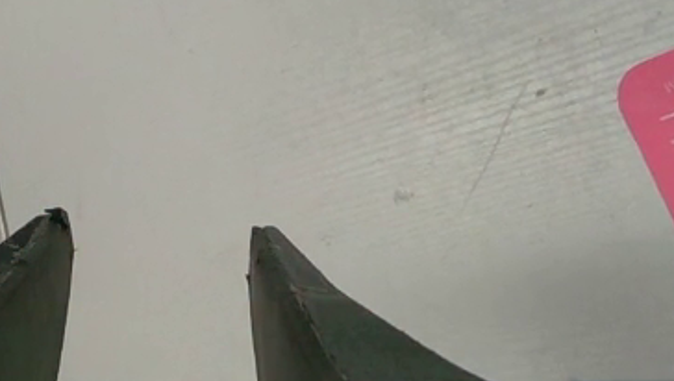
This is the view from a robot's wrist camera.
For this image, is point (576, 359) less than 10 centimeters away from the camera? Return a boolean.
False
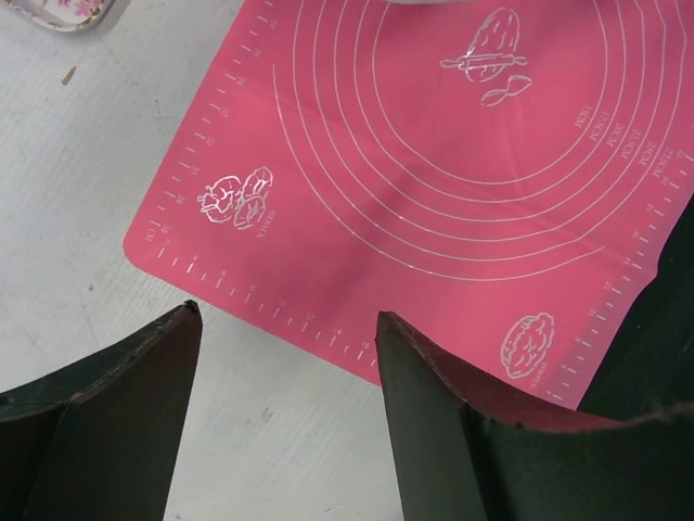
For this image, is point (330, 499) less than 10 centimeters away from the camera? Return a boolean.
False
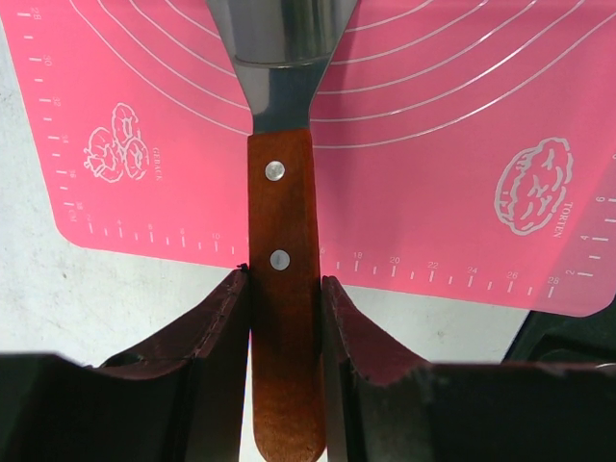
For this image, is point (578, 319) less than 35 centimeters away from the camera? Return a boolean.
True
